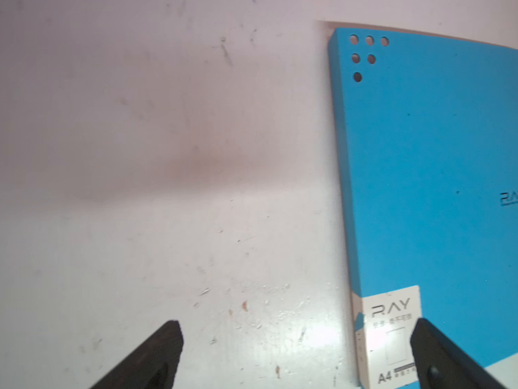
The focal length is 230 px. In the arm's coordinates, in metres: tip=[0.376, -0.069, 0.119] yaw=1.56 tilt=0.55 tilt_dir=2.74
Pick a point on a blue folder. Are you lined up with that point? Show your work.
Blue folder: at (434, 149)
Where the gripper would land: (260, 274)
Error right in the picture ≈ 0.158 m
Error up in the picture ≈ 0.104 m
Picture right, in the arm's axes = (cos(yaw), sin(yaw)) = (cos(1.56), sin(1.56)) = (0.011, 1.000)
Picture up, in the arm's axes = (-sin(yaw), cos(yaw)) = (-1.000, 0.011)
Move = error right · picture right + error up · picture up = 0.158 · (0.011, 1.000) + 0.104 · (-1.000, 0.011) = (-0.102, 0.159) m
Target = tip + move = (0.376, -0.069) + (-0.102, 0.159) = (0.274, 0.090) m
Length of the move = √((-0.102)² + 0.159²) = 0.189 m
Lined up (within 0.02 m)? 0.189 ≥ 0.02, so no
